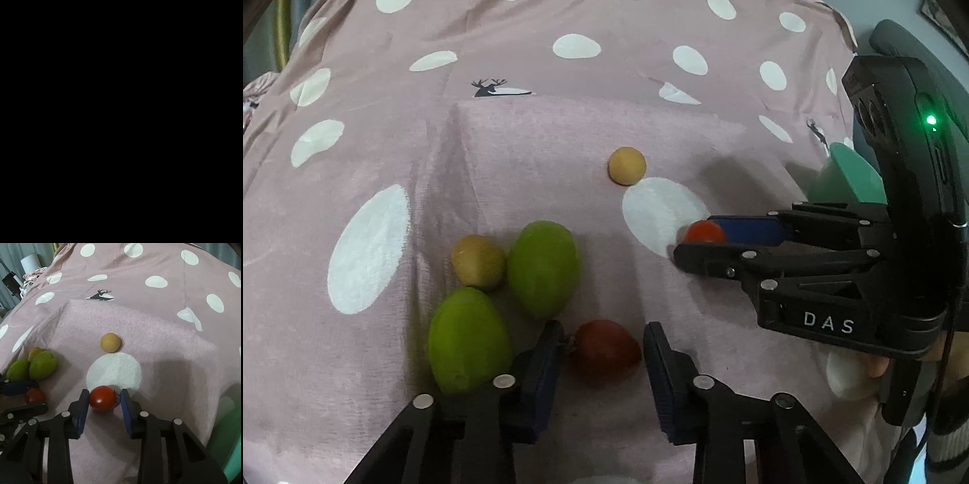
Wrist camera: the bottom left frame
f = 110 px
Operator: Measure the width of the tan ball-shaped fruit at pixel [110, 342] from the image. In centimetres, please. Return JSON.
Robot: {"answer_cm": 2.9}
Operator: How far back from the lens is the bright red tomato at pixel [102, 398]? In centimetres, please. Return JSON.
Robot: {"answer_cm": 10.5}
